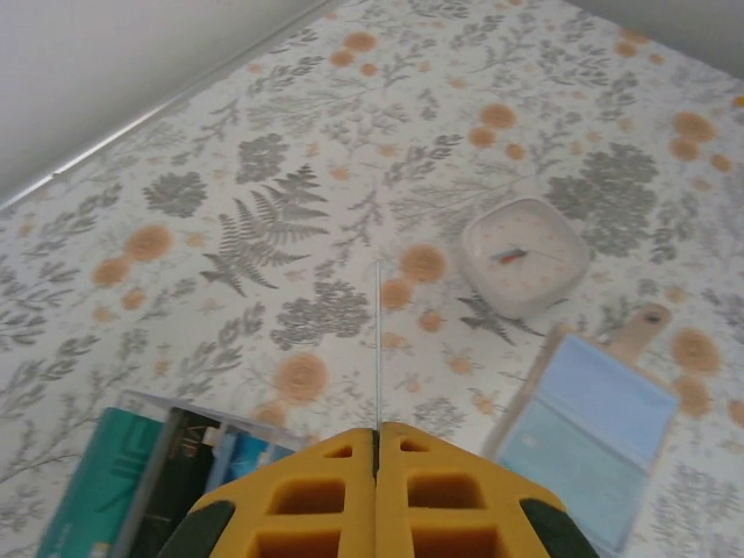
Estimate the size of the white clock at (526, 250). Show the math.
True span ≈ 9.6 cm
Opposite edges: (478, 292), (564, 219)
Apparent span = √((564 − 478)² + (292 − 219)²) = 113 px
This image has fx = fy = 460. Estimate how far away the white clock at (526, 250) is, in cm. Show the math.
Distance = focal length × true span / apparent span = 460 × 9.6 / 113 = 39.1 cm
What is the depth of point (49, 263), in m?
0.407
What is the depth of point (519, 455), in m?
0.324
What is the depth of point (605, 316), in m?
0.393
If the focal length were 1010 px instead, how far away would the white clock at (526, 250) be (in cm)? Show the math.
Distance = focal length × true span / apparent span = 1010 × 9.6 / 113 = 85.8 cm
